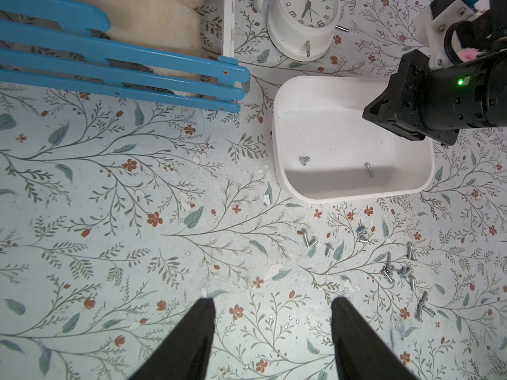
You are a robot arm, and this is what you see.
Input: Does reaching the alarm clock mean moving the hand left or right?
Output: Right
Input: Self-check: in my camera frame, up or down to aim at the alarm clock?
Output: Up
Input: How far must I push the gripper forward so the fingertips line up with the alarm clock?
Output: Approximately 0.314 meters
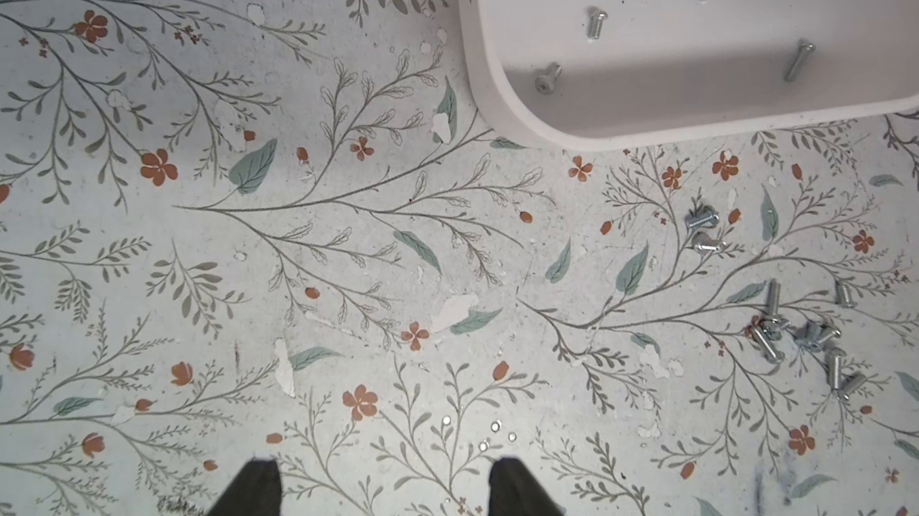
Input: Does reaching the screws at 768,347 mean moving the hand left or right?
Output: Right
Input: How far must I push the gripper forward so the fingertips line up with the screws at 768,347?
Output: Approximately 0.151 meters
